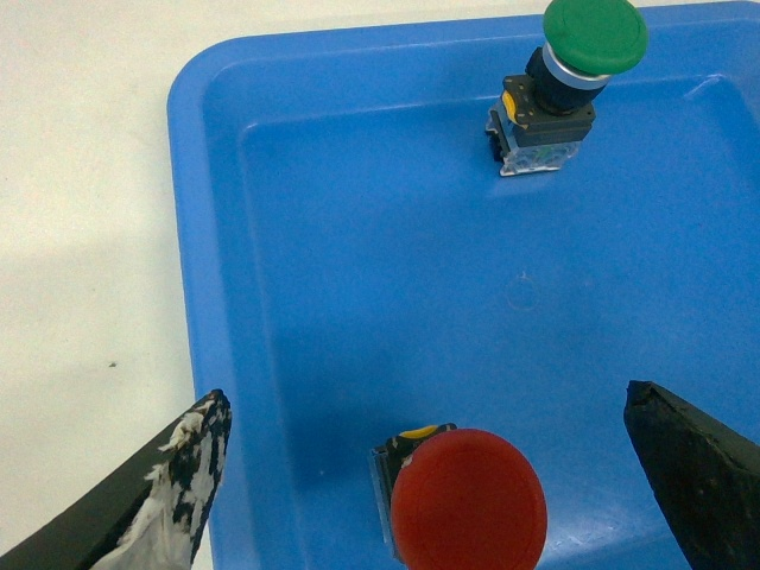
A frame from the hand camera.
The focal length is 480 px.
(1) The green button @ (594, 33) — left of the gripper or not? Answer yes or no.
Solution: no
(2) Say how far the tool tip is from the red button @ (466, 502). Give it in mm.
Solution: 29 mm in a straight line.
(3) How deep is the green button @ (594, 33) relative to the fingertips, in the gripper's pointing direction? Give it in mm.
Solution: Estimated 119 mm.
